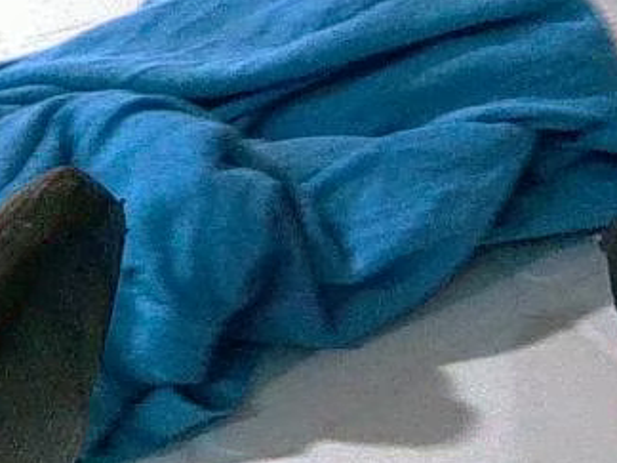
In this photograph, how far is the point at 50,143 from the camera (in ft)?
0.58

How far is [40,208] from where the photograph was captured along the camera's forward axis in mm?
84

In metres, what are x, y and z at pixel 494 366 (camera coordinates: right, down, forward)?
(0.048, 0.035, 0.203)

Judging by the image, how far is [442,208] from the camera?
0.619 ft

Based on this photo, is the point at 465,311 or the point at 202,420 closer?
the point at 202,420

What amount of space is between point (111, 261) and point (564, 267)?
176 millimetres

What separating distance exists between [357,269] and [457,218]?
0.098 ft

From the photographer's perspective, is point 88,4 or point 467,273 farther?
point 88,4

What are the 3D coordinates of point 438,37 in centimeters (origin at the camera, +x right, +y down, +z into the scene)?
(3.9, -5.8, 22.8)

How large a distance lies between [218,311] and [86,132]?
0.173ft

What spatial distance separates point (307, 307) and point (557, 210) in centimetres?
9.0

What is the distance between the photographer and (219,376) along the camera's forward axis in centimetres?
18.3

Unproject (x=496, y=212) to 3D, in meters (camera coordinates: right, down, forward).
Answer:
(0.048, -0.005, 0.200)

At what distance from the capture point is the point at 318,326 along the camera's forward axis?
0.600 feet

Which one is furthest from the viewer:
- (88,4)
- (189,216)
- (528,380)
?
(88,4)

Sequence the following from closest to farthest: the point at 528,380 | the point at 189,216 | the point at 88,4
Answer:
the point at 189,216
the point at 528,380
the point at 88,4

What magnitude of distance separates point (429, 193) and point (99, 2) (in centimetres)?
37.1

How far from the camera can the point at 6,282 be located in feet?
0.23

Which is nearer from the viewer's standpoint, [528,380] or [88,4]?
[528,380]

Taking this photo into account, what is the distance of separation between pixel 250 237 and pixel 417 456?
0.211ft

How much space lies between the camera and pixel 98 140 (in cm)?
17.3

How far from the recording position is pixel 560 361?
0.20m

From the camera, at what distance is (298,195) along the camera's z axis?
0.582ft
